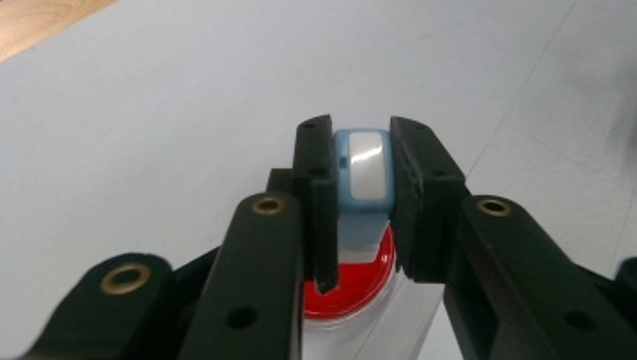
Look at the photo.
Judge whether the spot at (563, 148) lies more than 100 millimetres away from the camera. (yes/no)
Yes.
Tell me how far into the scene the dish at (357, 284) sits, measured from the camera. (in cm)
18.1 centimetres.
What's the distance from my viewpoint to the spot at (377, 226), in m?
0.108 metres.
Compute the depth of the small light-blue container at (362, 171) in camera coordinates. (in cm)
10.4 centimetres.
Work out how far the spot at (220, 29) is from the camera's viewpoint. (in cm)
29.5 centimetres.
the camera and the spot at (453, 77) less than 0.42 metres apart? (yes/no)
Yes.
